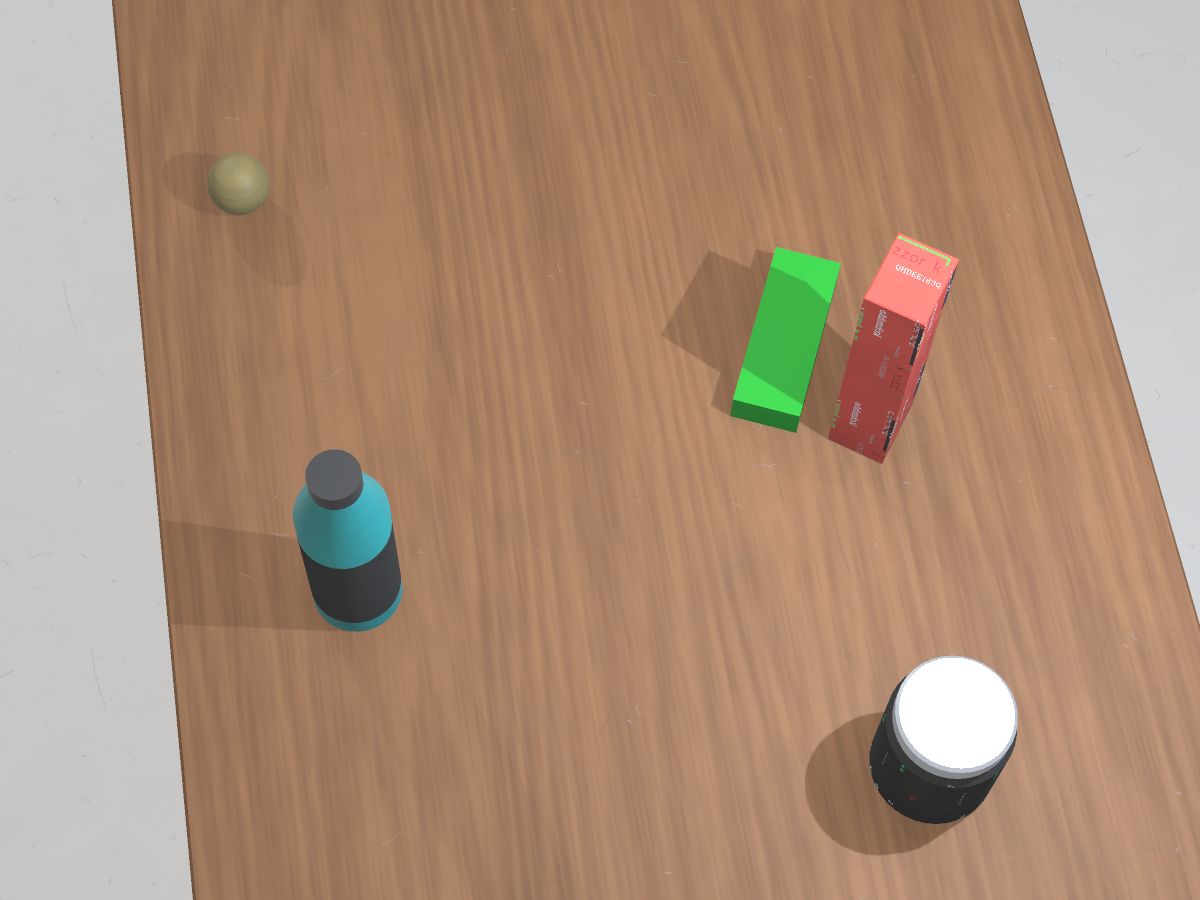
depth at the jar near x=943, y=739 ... 1.2 metres
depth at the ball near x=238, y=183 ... 1.5 metres
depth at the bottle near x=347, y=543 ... 1.3 metres
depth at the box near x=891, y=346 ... 1.3 metres
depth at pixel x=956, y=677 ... 1.3 metres
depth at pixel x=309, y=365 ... 1.4 metres
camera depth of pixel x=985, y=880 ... 1.3 metres
